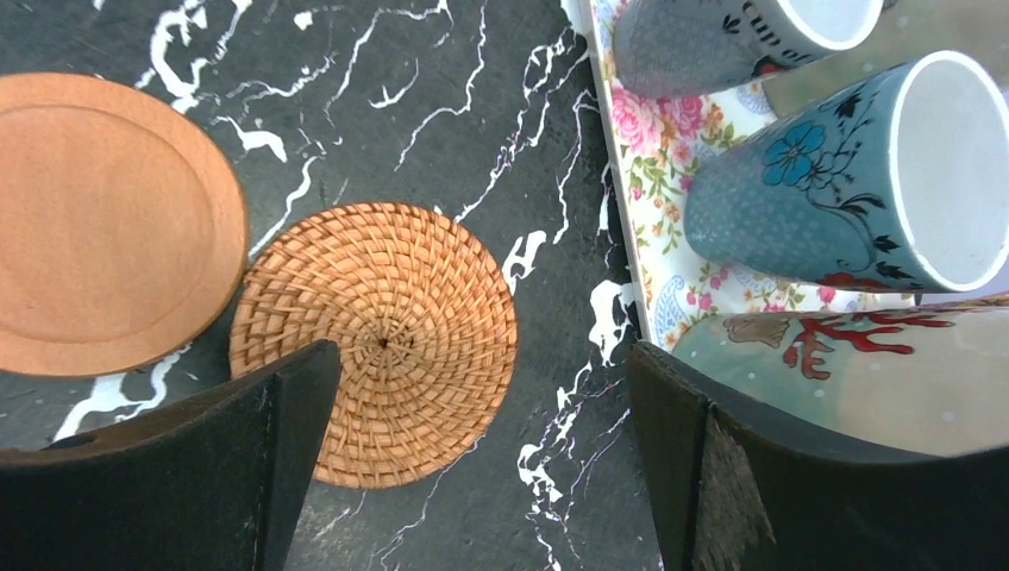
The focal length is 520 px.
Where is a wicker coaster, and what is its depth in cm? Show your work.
Position in the image: (380, 280)
Endpoints: (291, 229), (469, 446)
Span in pixels = √((469 − 291)² + (446 − 229)²) = 281 px
Physical span ≈ 10.8 cm
Depth = focal length × physical span ÷ span in pixels = 520 × 10.8 ÷ 281 = 20.0 cm
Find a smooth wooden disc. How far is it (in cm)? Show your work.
Position in the image: (124, 219)
Endpoints: (123, 86), (123, 369)
Span in pixels = 369 − 86 = 283 px
Physical span ≈ 8.6 cm
Depth = focal length × physical span ÷ span in pixels = 520 × 8.6 ÷ 283 = 15.8 cm
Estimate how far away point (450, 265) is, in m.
0.204
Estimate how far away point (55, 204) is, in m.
0.149
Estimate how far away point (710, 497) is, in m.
0.090
